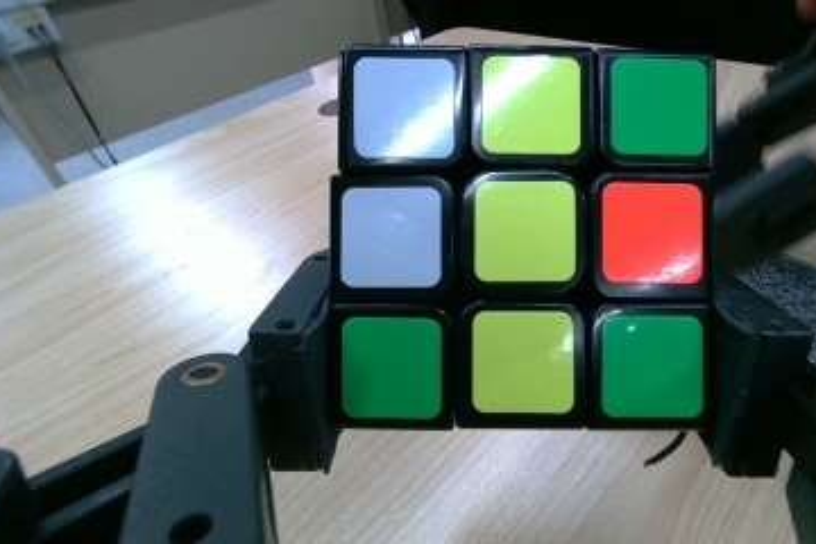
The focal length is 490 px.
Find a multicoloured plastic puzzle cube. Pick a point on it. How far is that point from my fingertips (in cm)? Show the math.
Where the fingertips would meet: pixel (494, 304), depth ≈ 11.4 cm
Multicoloured plastic puzzle cube: pixel (522, 182), depth ≈ 7.7 cm
Ahead = object depth - fingertip depth = 7.7 - 11.4 = -3.7 cm
Right of the fingertips ≈ 0.1 cm
Down from the fingertips ≈ -2.1 cm
Total distance = √(ahead² + right² + down²) = √((-3.7)² + 0.1² + (-2.1)²) = 4.3 cm
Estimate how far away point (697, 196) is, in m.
0.079
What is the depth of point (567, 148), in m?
0.078
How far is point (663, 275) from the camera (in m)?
0.077
